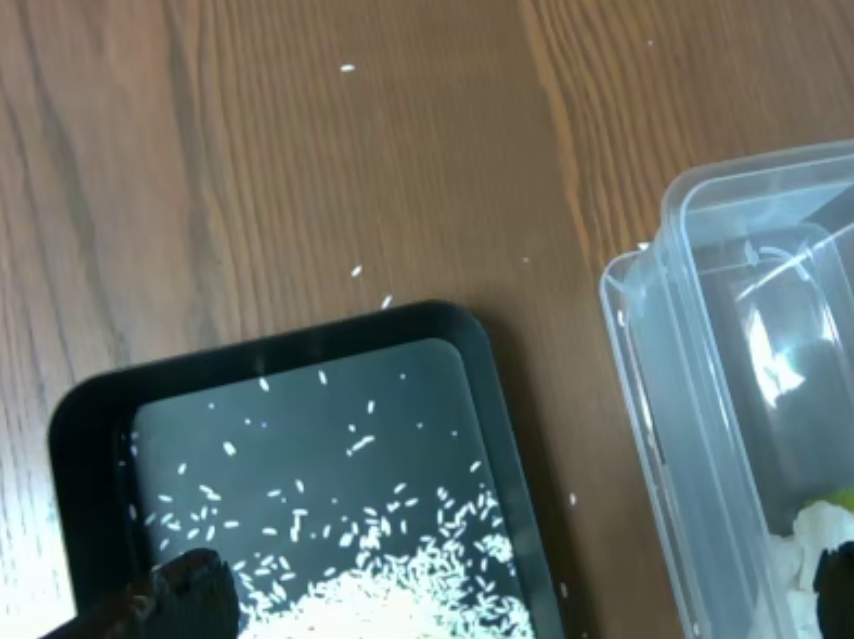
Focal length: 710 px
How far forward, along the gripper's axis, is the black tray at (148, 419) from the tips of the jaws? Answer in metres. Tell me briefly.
0.203 metres or so.
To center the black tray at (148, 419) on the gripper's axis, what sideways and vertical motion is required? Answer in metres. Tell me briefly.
You'd move 0.172 metres left and 0.105 metres down.
